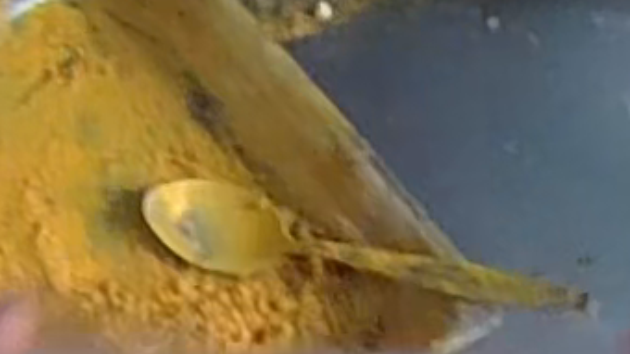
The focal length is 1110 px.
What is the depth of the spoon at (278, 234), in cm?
46.1
